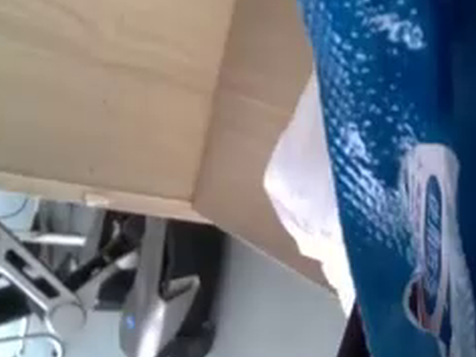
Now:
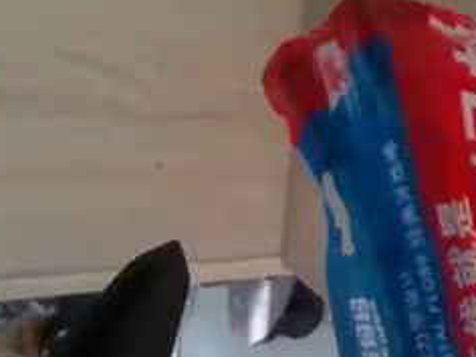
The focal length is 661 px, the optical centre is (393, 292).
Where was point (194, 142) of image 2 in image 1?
[135, 90]
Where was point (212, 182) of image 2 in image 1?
[144, 126]
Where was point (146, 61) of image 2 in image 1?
[108, 19]
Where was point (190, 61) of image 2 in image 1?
[142, 27]
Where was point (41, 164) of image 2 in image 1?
[12, 79]
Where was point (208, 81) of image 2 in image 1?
[153, 46]
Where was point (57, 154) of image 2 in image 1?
[26, 74]
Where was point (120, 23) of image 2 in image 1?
out of view
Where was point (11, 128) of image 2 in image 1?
out of view
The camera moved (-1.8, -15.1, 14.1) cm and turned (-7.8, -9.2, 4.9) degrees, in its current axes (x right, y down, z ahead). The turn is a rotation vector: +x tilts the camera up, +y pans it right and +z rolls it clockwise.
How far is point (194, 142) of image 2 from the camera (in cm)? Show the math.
In image 1: (135, 90)
Lens distortion: small
With the camera's turn undone = (135, 90) rotated by (7.8, 9.2, -4.9) degrees = (222, 19)
Disparity in y = 19 − 142 = -123 px
Pixels from centre = 19 − 292 = -273 px
Depth = (focal length × move down − pixels from centre × move ahead) / disparity = (661 × (-15.1) − (-273) × 14.1) / (-123) = (-9981.1 − (-3849.3)) / (-123) = -6131.8 / (-123) = 49.9 cm
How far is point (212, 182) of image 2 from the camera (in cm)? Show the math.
In image 1: (144, 126)
Lens distortion: small
With the camera's turn undone = (144, 126) rotated by (7.8, 9.2, -4.9) degrees = (235, 55)
Disparity in y = 55 − 182 = -127 px
Pixels from centre = 55 − 292 = -237 px
Depth = (focal length × move down − pixels from centre × move ahead) / disparity = (661 × (-15.1) − (-237) × 14.1) / (-127) = (-9981.1 − (-3341.7)) / (-127) = -6639.4 / (-127) = 52.3 cm
